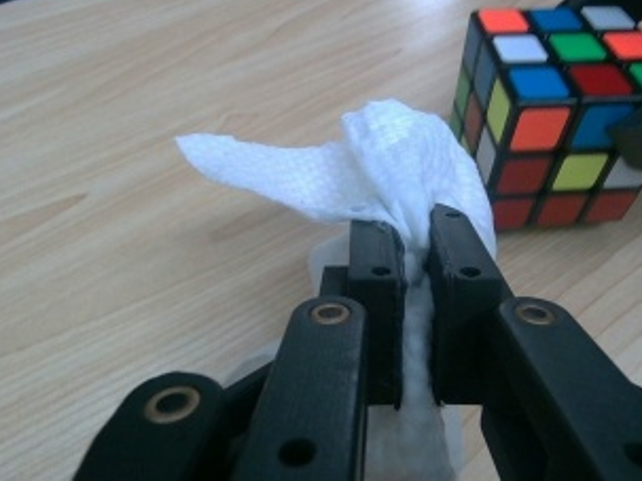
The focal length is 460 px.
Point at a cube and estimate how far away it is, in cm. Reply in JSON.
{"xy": [562, 66], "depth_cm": 13.9}
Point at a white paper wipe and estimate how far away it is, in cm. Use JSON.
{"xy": [380, 176], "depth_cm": 9.9}
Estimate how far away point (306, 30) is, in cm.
27.2
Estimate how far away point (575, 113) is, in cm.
13.2
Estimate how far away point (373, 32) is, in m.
0.269
